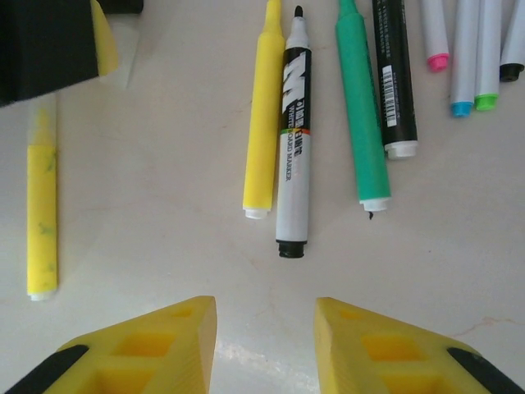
1. Do you need to move left to be aligned with the whiteboard marker at (294, 156)? Reply YES or NO.
NO.
2. How far does the TCP still need to travel forward to reach the level of the yellow highlighter at (265, 100)?
4.1 inches.
3. In the wrist cam, what up/down offset separates the end effector's pointing axis from the yellow highlighter at (265, 100)?
Up by 1.6 inches.
4. What's the approach distance from the fingertips to the whiteboard marker at (294, 156)?
3.4 inches.
5. As viewed from the wrist camera, by how much is the whiteboard marker at (294, 156) above or below the gripper's line?
Up by 0.7 inches.
